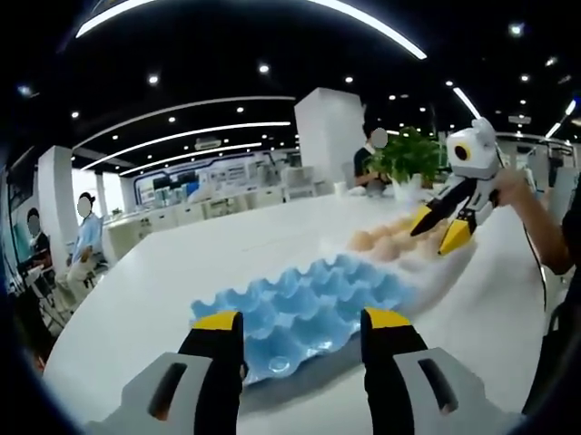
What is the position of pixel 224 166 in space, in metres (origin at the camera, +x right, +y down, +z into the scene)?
(-2.277, -1.738, 5.544)

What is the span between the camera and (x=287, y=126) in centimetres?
532.4

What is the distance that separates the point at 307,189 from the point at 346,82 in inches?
93.36

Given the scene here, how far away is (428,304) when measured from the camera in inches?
7.16

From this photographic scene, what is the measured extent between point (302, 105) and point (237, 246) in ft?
13.516

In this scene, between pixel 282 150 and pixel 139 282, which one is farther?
pixel 282 150

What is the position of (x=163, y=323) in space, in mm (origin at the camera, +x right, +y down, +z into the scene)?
(-192, 147, 198)

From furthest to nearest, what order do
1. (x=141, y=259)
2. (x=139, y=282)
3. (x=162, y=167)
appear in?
(x=162, y=167), (x=141, y=259), (x=139, y=282)

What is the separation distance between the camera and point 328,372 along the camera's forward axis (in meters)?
0.132

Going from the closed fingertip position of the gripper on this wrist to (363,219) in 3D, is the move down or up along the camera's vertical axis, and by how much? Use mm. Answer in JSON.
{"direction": "up", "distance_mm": 57}

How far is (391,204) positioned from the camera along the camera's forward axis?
75.3cm

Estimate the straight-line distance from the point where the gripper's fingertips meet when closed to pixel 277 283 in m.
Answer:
0.134

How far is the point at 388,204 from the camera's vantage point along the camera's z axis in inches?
29.96

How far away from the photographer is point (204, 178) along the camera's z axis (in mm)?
5383

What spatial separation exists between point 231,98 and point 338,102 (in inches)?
85.08

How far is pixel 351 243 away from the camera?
0.313m

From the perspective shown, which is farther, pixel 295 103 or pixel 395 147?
pixel 295 103

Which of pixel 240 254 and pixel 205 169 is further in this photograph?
pixel 205 169

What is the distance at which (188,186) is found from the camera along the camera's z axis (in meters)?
3.133

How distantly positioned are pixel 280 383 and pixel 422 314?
0.560 ft

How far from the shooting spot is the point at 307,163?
404.3 cm

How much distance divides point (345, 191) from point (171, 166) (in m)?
6.083

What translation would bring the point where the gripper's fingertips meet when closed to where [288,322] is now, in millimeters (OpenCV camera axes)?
(-6, 39, 32)

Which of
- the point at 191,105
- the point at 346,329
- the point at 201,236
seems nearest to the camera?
the point at 346,329

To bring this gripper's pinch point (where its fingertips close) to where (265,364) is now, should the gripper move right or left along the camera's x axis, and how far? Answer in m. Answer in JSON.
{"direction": "left", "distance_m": 0.024}

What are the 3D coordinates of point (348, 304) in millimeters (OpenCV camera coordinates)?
(53, 87, 184)

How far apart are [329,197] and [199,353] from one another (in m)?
1.131
